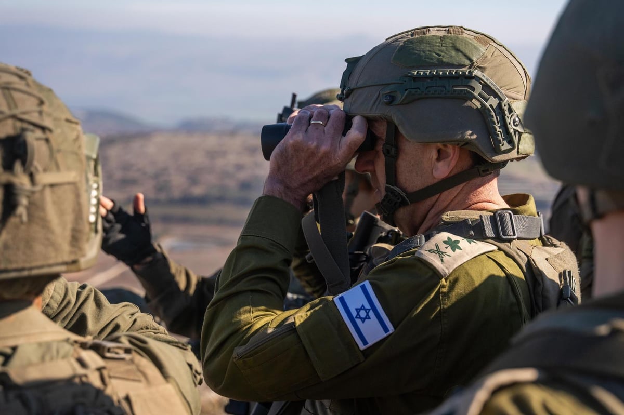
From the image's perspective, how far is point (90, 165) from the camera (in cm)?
205

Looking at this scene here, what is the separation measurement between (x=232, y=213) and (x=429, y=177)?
2069cm

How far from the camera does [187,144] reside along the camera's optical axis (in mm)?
33188

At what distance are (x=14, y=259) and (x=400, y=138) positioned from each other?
5.70ft

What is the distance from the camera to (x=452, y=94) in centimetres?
290

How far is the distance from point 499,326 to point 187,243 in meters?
16.4

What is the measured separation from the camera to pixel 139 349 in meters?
2.18

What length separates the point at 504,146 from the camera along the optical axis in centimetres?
291

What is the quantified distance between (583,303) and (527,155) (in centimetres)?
159

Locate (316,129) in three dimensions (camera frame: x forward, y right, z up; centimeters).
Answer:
(314, 2, 33)

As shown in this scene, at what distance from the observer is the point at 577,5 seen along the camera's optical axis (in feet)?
5.62

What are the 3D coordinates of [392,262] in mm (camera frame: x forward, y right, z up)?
(2666, 286, -196)

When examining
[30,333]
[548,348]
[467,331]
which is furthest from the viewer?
[467,331]

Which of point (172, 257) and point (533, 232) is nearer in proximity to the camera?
point (533, 232)

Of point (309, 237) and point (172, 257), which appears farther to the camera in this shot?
point (172, 257)

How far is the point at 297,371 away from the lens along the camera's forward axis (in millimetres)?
2582

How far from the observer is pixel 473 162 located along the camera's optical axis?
3035 mm

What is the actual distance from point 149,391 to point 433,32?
1.87 m

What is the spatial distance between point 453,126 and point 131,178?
25.2 metres

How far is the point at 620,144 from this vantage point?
5.23 feet

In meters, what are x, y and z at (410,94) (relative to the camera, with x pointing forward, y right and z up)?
(2.96, 0.39, 0.45)

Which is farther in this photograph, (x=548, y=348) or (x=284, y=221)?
(x=284, y=221)

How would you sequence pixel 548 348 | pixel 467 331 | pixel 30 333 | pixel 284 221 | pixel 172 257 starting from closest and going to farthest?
pixel 548 348 → pixel 30 333 → pixel 467 331 → pixel 284 221 → pixel 172 257
